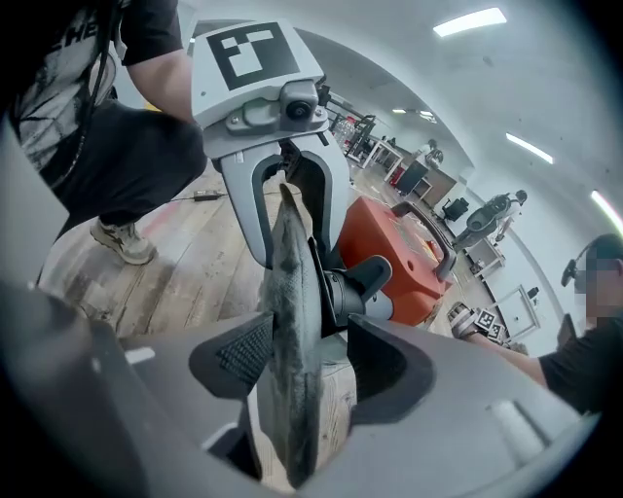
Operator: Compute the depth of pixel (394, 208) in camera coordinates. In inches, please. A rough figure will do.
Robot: 10
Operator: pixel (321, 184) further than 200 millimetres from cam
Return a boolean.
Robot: false
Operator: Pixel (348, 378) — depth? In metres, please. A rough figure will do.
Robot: 0.43
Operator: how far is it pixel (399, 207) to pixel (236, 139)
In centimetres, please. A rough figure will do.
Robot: 27
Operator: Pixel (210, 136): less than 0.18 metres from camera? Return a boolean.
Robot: true
